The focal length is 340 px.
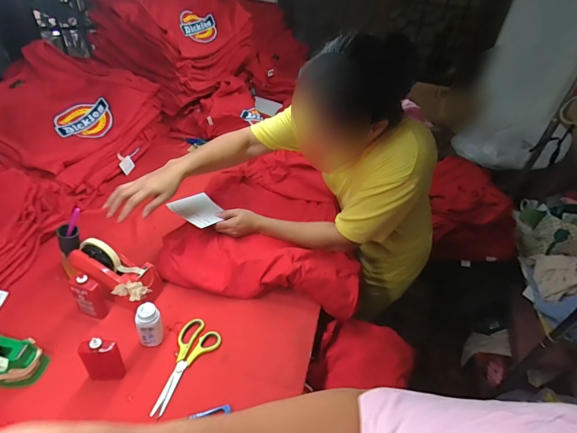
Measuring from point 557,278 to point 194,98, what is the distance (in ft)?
4.642

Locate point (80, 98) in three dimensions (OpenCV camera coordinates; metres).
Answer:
(-0.659, -0.373, 1.094)

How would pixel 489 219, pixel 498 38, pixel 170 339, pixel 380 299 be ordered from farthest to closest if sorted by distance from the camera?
pixel 498 38
pixel 489 219
pixel 380 299
pixel 170 339

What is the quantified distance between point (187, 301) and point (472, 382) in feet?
4.815

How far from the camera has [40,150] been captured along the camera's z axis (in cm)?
86.9

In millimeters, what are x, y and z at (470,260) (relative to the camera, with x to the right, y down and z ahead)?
(762, 183, 1441)

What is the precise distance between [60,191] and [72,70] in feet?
1.606

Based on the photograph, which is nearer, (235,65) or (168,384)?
(168,384)

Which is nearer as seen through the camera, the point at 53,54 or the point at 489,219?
the point at 53,54

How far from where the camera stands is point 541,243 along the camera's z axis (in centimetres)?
137.8

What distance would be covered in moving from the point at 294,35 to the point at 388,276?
1455 mm

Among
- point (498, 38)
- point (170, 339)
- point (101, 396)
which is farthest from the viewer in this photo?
point (498, 38)

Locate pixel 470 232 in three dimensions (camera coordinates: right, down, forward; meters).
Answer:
(0.707, 0.064, 1.341)

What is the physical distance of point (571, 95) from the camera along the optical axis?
4.207 ft

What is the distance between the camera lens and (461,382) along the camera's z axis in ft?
5.321

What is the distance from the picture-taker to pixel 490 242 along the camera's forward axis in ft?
4.412

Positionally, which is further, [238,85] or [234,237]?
[238,85]

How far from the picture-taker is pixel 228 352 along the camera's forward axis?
701mm

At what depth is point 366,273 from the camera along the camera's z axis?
1073mm

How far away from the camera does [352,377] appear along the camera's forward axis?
2.556 ft

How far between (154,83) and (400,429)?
4.104ft

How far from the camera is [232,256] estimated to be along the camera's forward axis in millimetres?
824

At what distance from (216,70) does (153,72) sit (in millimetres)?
304
